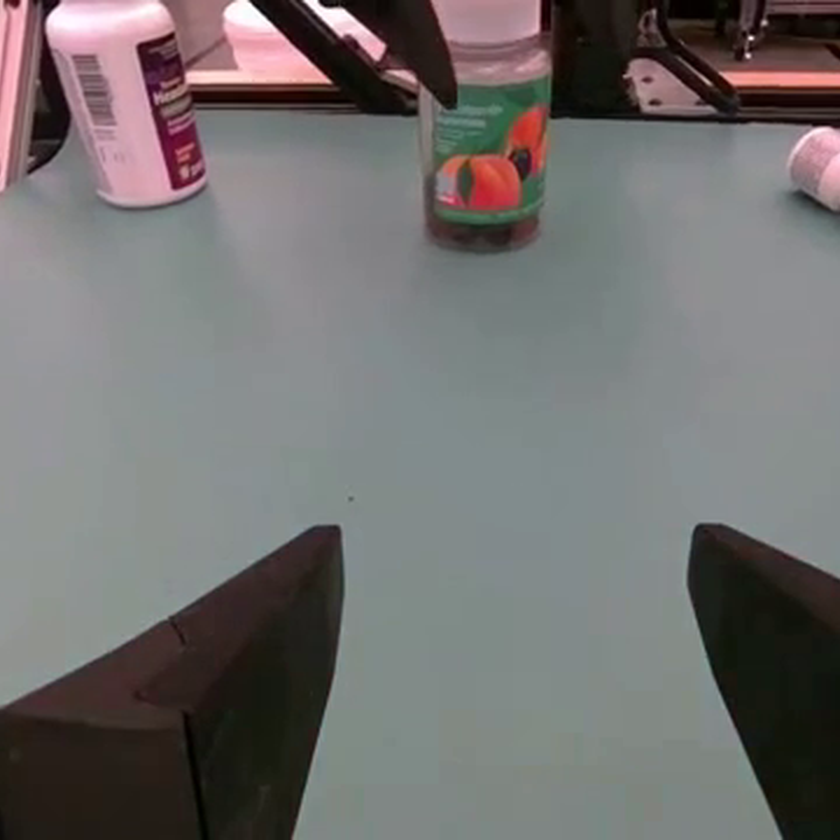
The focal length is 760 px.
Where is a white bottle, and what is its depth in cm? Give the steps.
Position in the image: (115, 43)
Edges: (74, 111), (187, 85)
Size in pixels = √((187 - 74)² + (111 - 85)²) = 116 px
Physical size ≈ 6.2 cm
Distance from the camera = focal length · physical size / size in pixels = 760 · 6.2 / 116 = 40.6 cm
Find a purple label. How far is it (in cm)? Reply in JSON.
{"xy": [171, 106], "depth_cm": 41.3}
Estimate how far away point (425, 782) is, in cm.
17.6
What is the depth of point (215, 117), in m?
0.55
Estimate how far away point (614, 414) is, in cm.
28.0
